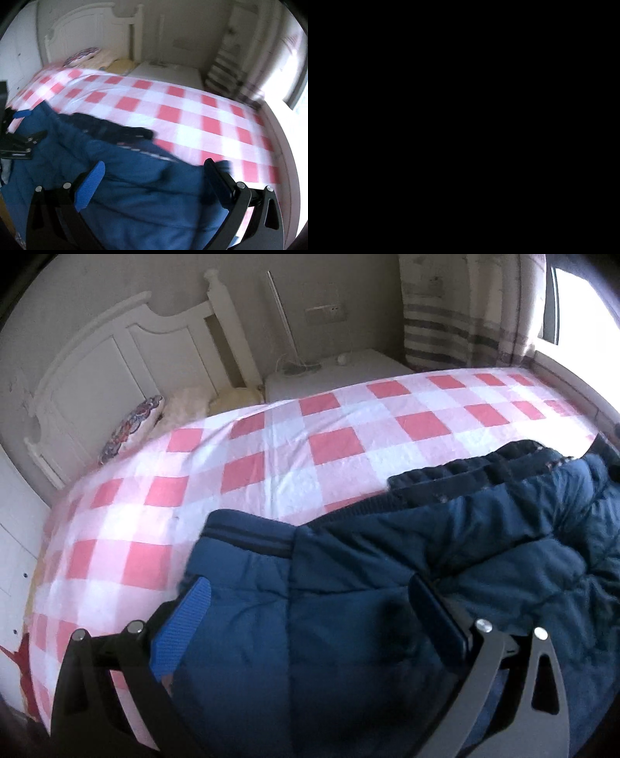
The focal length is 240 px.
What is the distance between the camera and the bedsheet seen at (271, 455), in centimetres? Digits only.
28.3
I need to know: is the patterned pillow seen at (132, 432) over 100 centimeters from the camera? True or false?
False
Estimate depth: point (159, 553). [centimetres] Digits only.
22.5
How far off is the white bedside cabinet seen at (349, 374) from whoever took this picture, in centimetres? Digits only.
74.5
